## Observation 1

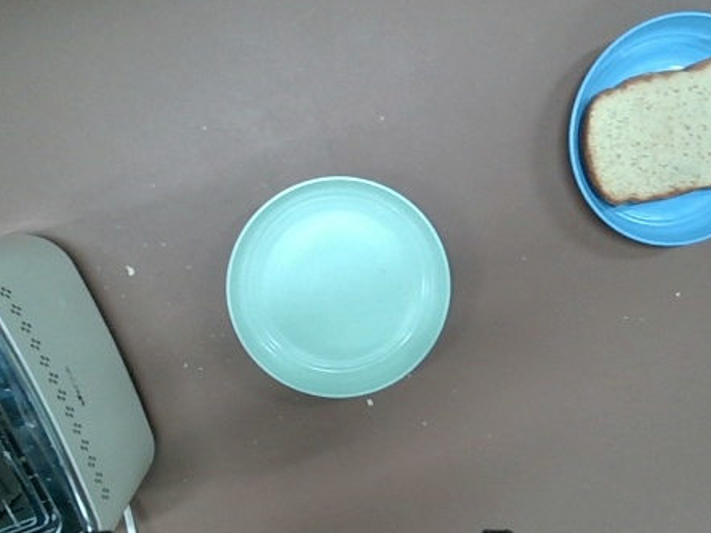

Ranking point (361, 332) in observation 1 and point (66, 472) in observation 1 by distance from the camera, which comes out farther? point (361, 332) in observation 1
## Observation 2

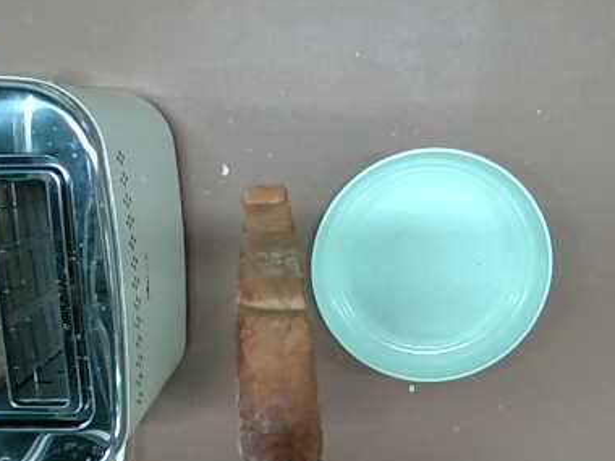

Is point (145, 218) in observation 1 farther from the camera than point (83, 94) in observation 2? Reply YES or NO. YES
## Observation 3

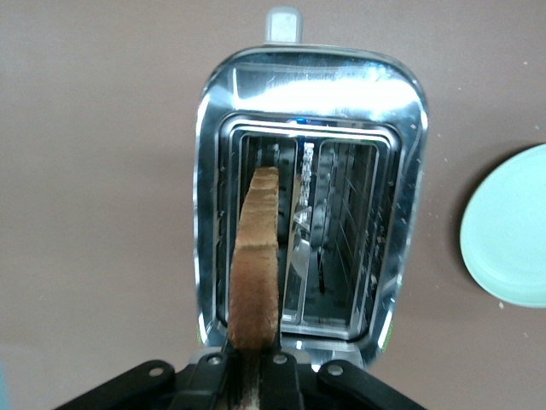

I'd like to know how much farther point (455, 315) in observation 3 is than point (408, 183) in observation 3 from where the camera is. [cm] 22.5 cm
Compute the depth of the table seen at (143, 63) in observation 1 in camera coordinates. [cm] 53.7 cm
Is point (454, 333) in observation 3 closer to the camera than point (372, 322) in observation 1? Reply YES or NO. YES
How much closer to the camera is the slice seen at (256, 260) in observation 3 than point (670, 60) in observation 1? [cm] 44.0 cm
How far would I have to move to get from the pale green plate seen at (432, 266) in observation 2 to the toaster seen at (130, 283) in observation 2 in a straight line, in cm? 25.9 cm
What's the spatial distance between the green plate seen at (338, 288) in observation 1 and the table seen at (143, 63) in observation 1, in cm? 25.7 cm
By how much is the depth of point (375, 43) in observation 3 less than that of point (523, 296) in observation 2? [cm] 16.9 cm
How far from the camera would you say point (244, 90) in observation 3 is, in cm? 20.1 cm
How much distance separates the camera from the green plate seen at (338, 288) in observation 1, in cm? 56.5 cm
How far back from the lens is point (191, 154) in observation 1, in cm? 54.9 cm
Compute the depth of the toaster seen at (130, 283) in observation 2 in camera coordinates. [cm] 38.6 cm
